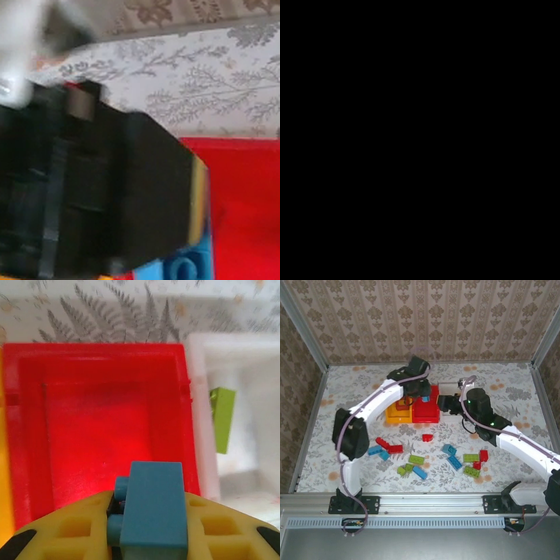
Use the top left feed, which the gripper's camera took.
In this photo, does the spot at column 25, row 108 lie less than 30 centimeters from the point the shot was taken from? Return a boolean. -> True
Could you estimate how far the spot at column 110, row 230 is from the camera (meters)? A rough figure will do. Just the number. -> 0.18
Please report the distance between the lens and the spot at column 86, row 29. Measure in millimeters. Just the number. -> 193
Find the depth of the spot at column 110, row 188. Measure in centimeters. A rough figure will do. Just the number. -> 18
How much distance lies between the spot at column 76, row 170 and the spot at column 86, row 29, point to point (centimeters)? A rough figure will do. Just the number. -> 6
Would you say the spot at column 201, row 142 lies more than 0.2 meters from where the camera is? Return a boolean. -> True
